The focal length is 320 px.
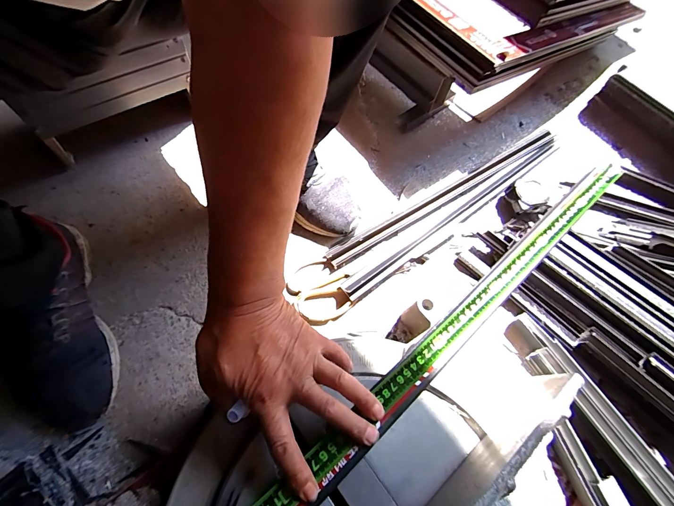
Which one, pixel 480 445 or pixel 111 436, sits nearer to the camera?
pixel 480 445

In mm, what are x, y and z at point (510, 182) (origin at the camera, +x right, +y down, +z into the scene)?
(333, -134, 620)

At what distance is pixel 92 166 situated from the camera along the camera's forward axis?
1.891ft

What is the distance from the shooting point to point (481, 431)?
0.336 metres

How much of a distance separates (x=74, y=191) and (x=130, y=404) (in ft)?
1.200

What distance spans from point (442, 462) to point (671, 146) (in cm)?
81.7

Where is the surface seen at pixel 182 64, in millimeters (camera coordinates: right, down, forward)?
(-252, -307, 528)

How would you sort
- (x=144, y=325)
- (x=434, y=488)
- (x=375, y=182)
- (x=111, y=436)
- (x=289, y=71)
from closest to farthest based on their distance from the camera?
(x=289, y=71)
(x=434, y=488)
(x=111, y=436)
(x=144, y=325)
(x=375, y=182)

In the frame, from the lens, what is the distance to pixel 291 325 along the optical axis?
0.992ft

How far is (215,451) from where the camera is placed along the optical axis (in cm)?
31.5

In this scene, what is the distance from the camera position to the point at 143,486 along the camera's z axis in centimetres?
35.0

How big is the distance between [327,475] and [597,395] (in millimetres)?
360

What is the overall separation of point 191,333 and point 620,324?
60.8cm

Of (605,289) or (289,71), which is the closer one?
(289,71)

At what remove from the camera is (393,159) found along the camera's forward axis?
0.626 meters

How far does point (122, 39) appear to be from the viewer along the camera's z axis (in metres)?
0.346

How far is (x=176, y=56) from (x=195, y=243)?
0.987ft

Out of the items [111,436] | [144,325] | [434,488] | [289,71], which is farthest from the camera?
[144,325]

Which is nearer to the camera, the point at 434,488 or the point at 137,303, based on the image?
the point at 434,488

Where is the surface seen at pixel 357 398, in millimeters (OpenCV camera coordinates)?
(18, 133, 296)

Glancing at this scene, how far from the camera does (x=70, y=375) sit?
0.378 metres

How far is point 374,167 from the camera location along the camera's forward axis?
0.617m

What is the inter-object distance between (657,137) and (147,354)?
1.056 metres
